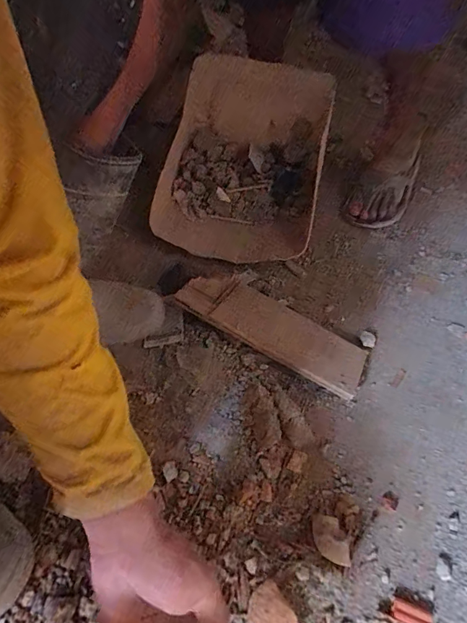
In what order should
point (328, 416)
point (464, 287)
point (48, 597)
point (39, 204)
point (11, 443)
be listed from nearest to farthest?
1. point (39, 204)
2. point (48, 597)
3. point (11, 443)
4. point (328, 416)
5. point (464, 287)

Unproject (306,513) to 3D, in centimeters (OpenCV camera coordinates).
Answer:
(8.3, 22.7, 46.4)

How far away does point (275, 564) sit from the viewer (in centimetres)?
43.3

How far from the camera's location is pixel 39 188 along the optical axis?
9.50 inches

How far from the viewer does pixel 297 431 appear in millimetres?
508

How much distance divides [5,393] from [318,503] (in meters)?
0.36

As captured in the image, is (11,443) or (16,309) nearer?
(16,309)

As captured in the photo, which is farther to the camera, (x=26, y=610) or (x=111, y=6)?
(x=26, y=610)

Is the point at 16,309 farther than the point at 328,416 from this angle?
No

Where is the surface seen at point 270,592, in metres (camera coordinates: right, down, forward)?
(0.037, 0.277, 0.409)

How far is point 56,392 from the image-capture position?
28.6 cm

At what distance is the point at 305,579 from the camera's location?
0.43 meters

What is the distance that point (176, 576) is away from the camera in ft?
0.96

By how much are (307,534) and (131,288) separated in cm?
40.3

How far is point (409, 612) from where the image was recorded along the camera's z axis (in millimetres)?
413

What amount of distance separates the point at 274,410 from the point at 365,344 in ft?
0.63

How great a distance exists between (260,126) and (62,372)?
0.70 meters

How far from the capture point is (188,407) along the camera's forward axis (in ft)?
1.73

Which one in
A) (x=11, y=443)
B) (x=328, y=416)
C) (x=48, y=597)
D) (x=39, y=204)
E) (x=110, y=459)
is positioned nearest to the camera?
(x=39, y=204)

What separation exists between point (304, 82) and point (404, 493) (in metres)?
0.67

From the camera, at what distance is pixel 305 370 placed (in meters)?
0.54

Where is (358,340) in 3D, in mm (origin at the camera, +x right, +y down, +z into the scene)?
(191, 44, 611)

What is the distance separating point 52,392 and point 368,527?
379 mm
